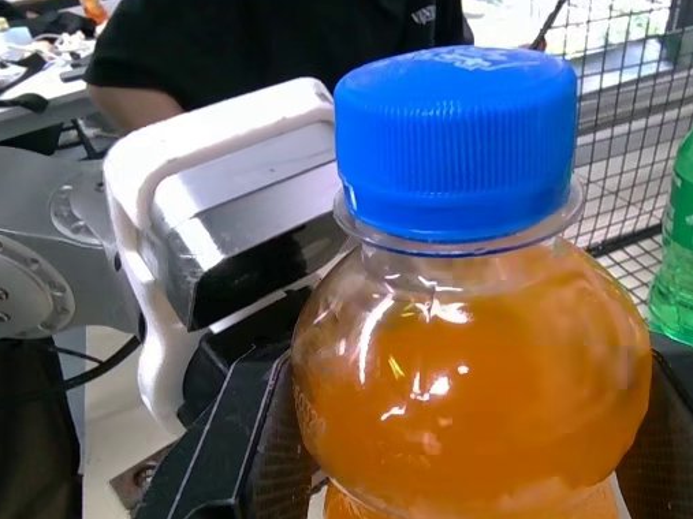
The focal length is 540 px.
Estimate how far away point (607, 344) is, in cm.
6.8
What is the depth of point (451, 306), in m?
0.07
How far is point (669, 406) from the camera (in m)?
0.07
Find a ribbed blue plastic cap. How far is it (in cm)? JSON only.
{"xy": [458, 145], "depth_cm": 5.6}
